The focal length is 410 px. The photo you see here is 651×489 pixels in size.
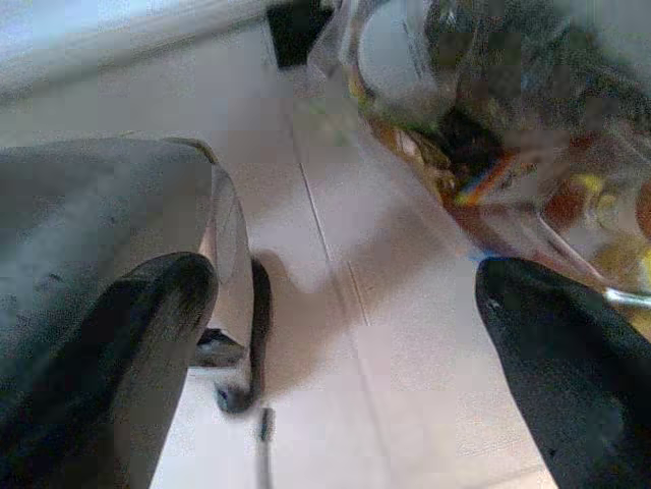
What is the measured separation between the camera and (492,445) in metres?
0.60

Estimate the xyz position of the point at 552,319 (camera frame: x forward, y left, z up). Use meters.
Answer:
(0.072, -0.040, -0.014)

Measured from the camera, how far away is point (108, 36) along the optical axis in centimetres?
53.6

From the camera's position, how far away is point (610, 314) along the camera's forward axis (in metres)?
0.07

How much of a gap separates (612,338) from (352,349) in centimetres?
54.6

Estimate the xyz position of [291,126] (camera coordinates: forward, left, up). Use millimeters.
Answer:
(584, 49, 159)

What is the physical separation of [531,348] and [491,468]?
0.65 metres

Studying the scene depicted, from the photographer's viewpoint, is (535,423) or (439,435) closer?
(535,423)

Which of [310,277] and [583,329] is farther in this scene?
[310,277]

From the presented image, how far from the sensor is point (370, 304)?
59.1cm

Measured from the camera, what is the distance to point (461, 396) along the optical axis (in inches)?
23.42

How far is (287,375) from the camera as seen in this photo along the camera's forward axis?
58.5cm

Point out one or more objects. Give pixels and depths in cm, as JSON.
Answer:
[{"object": "pale floor", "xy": [386, 336], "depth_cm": 59.1}]

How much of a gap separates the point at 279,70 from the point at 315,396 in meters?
0.46

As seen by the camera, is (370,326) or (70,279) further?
(370,326)

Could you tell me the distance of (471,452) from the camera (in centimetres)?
60.2

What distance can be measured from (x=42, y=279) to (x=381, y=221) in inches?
20.71

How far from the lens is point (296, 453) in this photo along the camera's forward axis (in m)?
0.59
